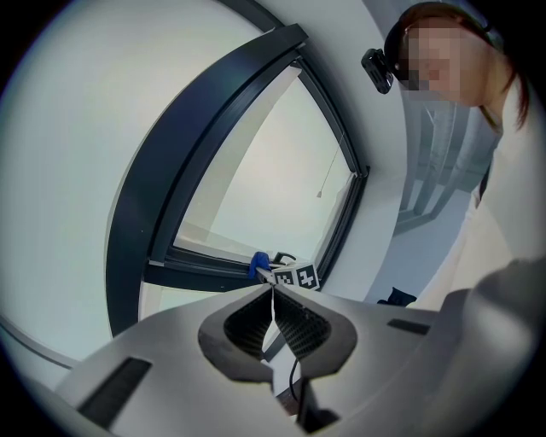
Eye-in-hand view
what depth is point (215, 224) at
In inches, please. About 14.0 inches
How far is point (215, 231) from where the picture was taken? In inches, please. About 14.3 inches
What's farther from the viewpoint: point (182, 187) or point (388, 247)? Point (388, 247)
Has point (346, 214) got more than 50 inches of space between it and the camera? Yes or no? No
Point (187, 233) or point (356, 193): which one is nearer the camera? Point (187, 233)
